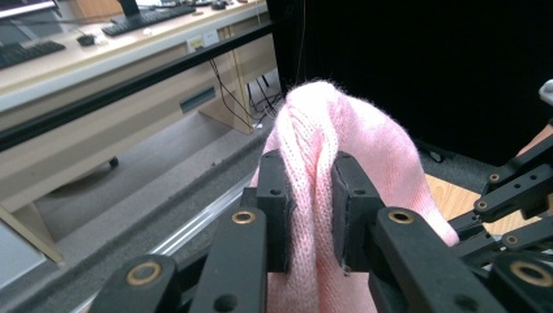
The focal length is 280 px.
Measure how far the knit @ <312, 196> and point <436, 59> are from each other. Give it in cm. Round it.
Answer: Approximately 129 cm.
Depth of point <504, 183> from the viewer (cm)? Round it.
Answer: Approximately 19 cm.
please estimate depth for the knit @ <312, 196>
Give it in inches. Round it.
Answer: Approximately 4 in.
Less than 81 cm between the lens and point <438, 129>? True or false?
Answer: False.
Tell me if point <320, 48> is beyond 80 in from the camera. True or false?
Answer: False.
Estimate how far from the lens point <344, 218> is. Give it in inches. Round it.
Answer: Approximately 3 in.
